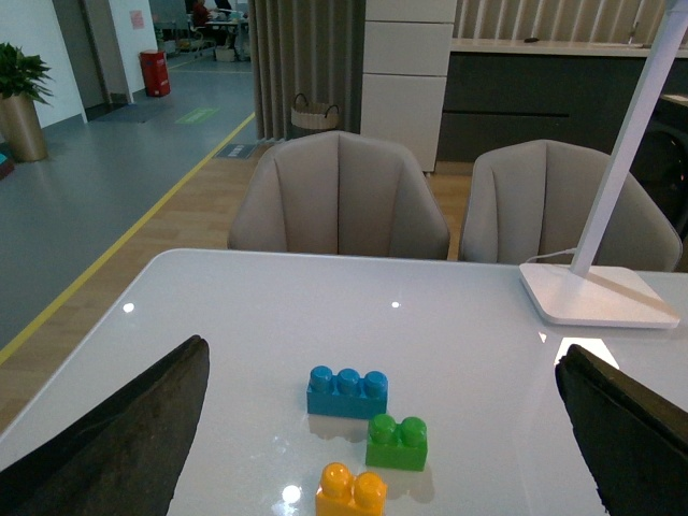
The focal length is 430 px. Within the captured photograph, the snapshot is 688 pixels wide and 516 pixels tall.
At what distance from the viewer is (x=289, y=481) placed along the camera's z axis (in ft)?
1.479

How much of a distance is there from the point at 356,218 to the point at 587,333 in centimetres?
51.2

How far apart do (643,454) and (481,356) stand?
0.581 metres

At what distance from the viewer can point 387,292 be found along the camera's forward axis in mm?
767

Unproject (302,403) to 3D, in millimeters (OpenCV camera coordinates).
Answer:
(-51, 177, 540)

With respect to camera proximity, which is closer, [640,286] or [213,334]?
[213,334]

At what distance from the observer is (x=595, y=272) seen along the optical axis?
2.602 feet

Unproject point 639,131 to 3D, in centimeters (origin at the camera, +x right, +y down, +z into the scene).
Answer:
(45.4, -20.2, 65.2)

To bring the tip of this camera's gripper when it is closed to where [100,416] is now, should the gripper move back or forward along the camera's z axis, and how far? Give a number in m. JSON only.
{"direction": "back", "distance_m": 0.031}

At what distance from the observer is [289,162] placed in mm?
947

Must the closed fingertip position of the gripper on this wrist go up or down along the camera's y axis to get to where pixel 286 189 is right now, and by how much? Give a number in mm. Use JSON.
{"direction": "up", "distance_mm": 185}

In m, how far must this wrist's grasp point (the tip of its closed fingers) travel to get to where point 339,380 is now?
0.412

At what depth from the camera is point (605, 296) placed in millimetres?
734

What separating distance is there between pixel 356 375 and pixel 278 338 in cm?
19.0

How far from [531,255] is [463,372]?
0.505 metres

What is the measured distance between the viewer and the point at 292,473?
0.458 meters

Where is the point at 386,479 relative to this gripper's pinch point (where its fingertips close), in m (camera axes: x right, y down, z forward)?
(0.037, 0.209, 0.351)

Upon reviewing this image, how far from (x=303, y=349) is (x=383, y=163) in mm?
486

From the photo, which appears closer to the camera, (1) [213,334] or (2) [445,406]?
(2) [445,406]

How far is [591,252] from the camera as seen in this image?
75.3cm

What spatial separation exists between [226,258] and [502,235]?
60.4cm

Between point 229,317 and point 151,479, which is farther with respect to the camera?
point 229,317

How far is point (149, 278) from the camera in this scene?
0.793 m

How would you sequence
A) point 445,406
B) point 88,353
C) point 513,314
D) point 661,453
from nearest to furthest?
point 661,453 < point 445,406 < point 88,353 < point 513,314

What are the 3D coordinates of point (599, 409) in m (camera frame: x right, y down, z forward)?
(0.051, 0.029, 0.085)

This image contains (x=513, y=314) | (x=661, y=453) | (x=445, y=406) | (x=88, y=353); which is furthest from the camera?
(x=513, y=314)

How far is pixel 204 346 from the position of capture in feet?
0.324
